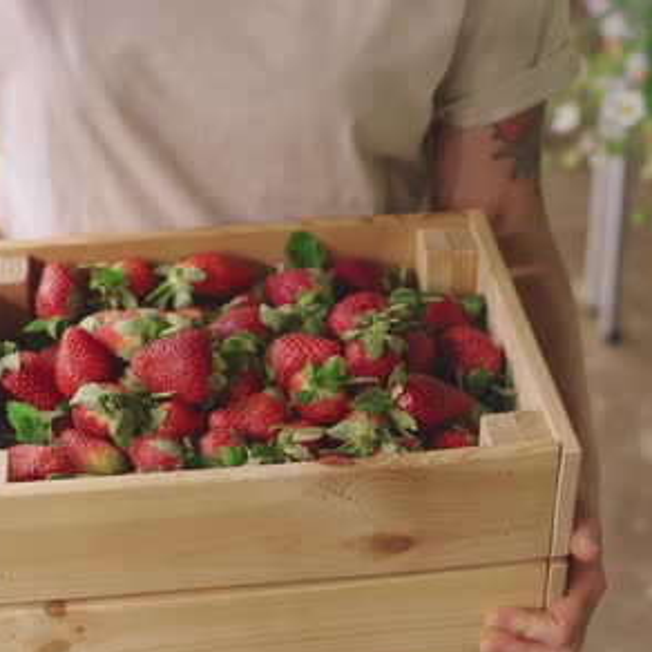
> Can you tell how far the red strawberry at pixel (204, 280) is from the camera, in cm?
118.3 cm
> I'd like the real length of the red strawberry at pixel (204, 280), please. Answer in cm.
6.6 cm
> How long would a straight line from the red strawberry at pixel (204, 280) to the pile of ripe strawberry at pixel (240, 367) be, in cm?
8.6 cm
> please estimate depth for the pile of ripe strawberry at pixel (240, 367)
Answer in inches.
44.0 in
